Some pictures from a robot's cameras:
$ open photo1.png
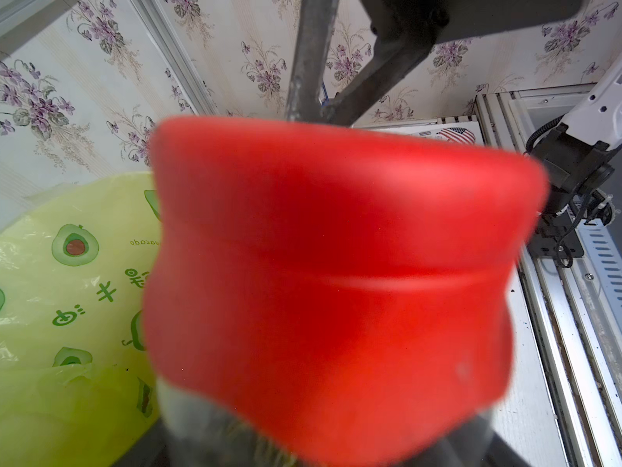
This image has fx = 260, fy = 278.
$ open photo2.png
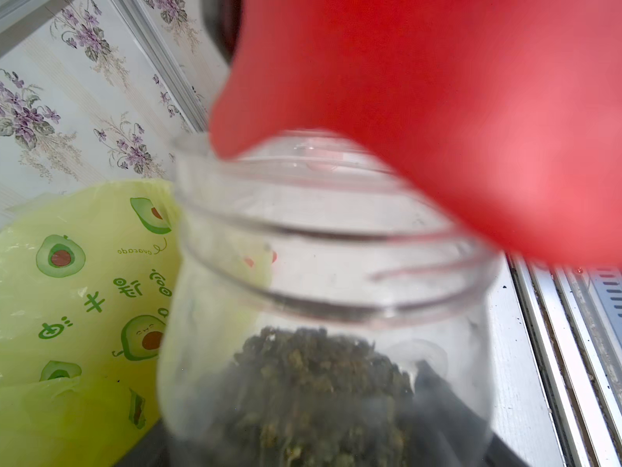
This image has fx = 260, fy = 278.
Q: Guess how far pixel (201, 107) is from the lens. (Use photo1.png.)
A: 30 in
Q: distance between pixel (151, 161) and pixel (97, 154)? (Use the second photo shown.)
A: 5 in
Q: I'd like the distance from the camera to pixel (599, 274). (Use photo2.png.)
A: 15 in
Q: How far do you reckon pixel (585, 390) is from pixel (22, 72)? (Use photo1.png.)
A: 36 in
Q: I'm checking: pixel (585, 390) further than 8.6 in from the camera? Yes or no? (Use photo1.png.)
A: Yes
